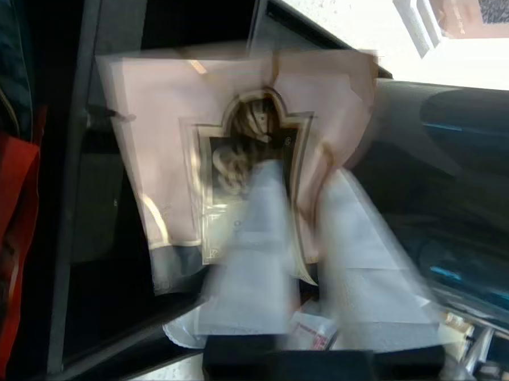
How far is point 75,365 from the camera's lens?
12.7 centimetres

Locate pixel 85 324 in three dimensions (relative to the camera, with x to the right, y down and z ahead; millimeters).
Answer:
(-64, 51, 141)

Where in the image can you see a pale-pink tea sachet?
(218, 154)

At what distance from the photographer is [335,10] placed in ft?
1.093

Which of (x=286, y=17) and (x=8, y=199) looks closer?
(x=8, y=199)

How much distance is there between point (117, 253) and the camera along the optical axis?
210mm

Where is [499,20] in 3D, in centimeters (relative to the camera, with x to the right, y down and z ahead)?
(26.9, -18.7, 39.8)

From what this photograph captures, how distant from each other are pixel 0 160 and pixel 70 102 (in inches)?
1.02

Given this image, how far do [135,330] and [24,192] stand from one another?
0.235 ft

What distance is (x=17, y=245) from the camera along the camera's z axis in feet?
0.352

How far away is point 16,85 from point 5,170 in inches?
0.91

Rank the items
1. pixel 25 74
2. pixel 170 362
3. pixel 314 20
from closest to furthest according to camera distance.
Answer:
pixel 25 74 → pixel 170 362 → pixel 314 20

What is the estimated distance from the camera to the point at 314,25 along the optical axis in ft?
0.956

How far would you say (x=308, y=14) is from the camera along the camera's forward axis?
11.97 inches

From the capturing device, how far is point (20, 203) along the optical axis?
10.5 cm

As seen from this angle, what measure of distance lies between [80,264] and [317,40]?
0.236 metres

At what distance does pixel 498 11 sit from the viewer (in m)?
0.392
